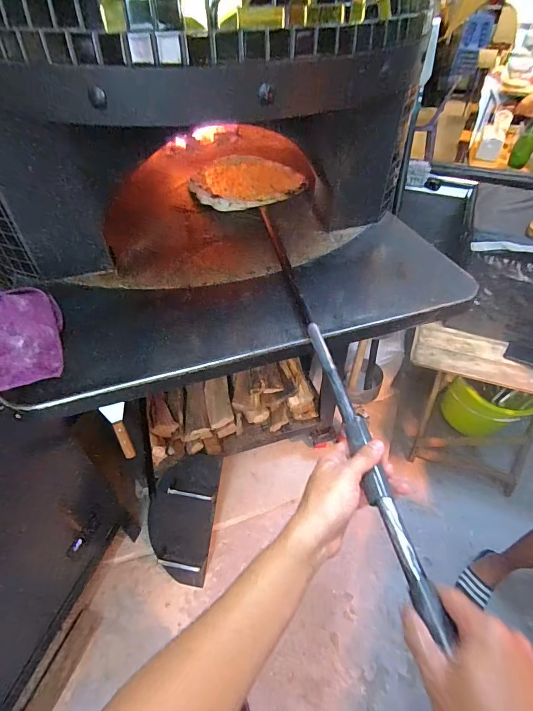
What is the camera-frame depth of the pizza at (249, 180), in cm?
100.2
